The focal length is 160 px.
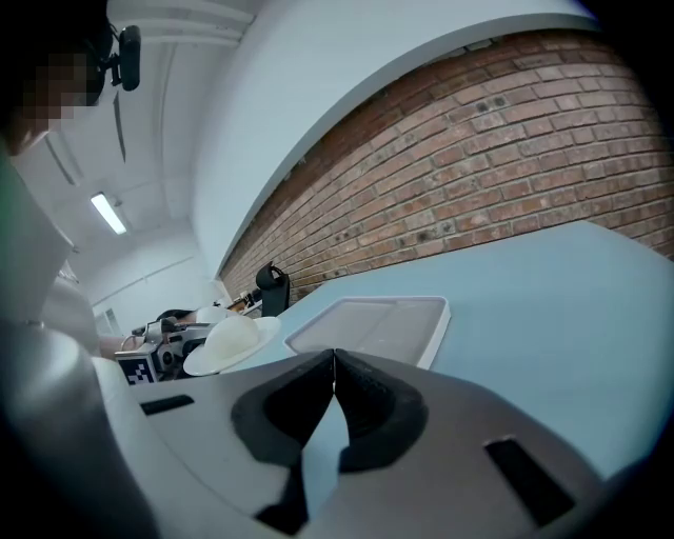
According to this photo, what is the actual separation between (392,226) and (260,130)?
0.895 meters

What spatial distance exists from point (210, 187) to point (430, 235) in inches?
82.20

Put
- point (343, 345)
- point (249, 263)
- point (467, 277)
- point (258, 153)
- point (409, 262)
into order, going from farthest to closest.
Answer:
point (249, 263) > point (258, 153) > point (409, 262) > point (467, 277) > point (343, 345)

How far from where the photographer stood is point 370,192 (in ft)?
2.098

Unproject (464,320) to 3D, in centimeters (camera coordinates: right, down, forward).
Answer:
(21.5, 8.6, 21.8)

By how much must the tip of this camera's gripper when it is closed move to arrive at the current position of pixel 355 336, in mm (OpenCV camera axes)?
(44, 79, 192)

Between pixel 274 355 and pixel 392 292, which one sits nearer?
pixel 274 355

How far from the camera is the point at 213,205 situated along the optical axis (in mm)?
1464

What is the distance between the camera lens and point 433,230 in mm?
545

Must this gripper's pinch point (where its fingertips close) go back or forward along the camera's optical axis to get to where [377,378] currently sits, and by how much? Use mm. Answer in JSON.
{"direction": "back", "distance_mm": 39}

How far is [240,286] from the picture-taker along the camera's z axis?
2.238 metres

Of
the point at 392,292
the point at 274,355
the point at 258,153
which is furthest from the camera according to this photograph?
the point at 258,153

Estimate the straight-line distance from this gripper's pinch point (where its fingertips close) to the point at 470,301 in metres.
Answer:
0.300

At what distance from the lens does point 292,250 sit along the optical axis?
1113 mm

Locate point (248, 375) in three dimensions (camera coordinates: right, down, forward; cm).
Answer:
(-4.3, 5.2, 6.3)

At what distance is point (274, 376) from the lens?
6.5 centimetres

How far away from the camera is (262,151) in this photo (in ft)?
2.383

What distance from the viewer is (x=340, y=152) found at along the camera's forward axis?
63.4 cm

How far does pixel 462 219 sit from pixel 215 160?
75.16 inches

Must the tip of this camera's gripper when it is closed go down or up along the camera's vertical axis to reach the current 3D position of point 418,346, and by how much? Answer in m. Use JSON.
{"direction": "down", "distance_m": 0.056}

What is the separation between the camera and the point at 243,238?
1.560 meters

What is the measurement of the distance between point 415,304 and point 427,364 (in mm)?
141

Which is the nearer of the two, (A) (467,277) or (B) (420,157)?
(A) (467,277)

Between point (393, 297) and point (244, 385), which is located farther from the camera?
point (393, 297)

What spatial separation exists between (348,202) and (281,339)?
0.638 meters

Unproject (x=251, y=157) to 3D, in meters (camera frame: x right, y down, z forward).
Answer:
(-0.533, -0.701, 0.802)

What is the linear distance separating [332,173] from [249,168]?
1.957 feet
